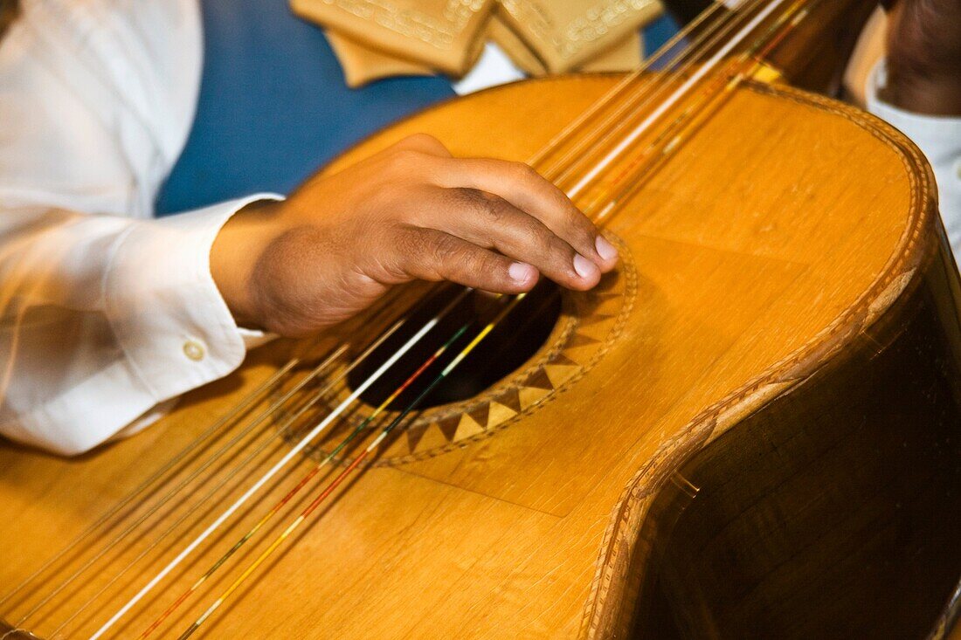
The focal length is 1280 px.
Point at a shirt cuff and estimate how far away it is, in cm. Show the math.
Pixel: (175, 301)
Endpoints: (171, 397), (179, 214)
Span in the image = √((179 − 171)² + (397 − 214)²) = 183 px
Real span ≈ 9.2 cm
Depth = focal length × real span / span in the image = 1280 × 9.2 / 183 = 64.3 cm
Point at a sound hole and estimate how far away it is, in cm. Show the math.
Pixel: (473, 366)
Endpoints: (352, 388), (559, 306)
Span in the image = √((559 − 352)² + (388 − 306)²) = 223 px
Real span ≈ 10.8 cm
Depth = focal length × real span / span in the image = 1280 × 10.8 / 223 = 62.0 cm
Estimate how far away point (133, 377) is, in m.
0.646
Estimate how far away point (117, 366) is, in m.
0.662
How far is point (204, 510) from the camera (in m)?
0.571
